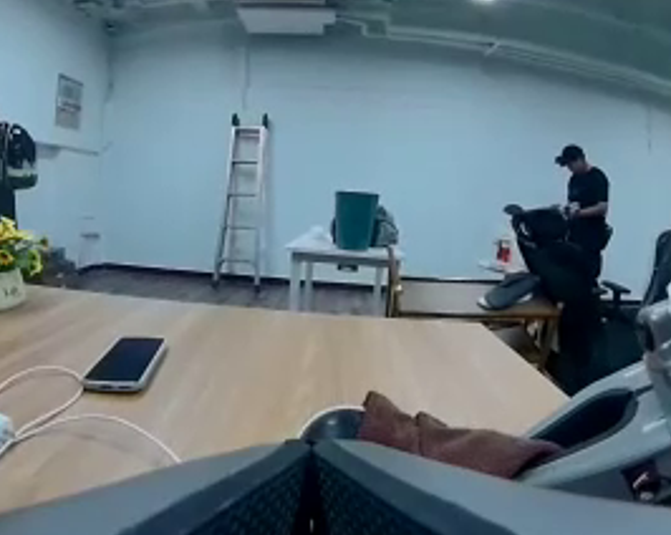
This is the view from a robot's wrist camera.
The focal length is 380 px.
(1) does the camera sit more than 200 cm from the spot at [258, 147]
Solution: yes
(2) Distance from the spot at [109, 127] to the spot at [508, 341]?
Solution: 466 cm
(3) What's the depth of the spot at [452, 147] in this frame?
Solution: 406 cm
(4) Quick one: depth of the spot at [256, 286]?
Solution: 399 cm
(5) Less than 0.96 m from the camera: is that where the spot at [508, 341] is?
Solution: no
